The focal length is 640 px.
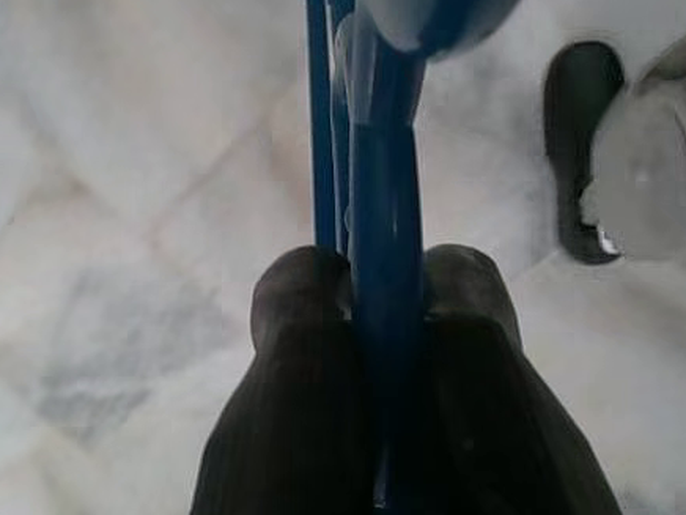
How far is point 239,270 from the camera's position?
622 mm

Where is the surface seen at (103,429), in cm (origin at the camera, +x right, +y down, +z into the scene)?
(-26.7, 19.0, 69.8)

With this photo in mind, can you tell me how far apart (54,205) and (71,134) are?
7.4 centimetres

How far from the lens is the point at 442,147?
575mm

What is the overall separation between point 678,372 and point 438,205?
28.1cm

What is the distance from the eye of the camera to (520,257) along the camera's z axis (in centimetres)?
59.9

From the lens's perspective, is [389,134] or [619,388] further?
[619,388]

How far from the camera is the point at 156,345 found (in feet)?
2.161

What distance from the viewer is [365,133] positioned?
0.074 m

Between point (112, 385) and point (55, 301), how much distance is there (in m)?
0.107

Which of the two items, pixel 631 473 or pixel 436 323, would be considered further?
pixel 631 473

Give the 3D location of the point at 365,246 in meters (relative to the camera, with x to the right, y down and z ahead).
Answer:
(0.003, -0.001, 0.075)

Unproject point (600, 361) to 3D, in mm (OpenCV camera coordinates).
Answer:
(246, 100, 618)

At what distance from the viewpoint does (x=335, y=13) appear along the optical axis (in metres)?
0.107

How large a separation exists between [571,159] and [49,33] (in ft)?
1.564

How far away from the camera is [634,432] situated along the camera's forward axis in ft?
2.069

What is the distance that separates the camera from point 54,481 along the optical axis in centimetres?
73.2

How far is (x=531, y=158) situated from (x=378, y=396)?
1.760 ft

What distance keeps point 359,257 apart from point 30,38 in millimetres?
604

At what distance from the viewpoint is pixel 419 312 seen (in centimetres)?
7.4

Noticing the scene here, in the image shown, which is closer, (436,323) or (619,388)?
(436,323)
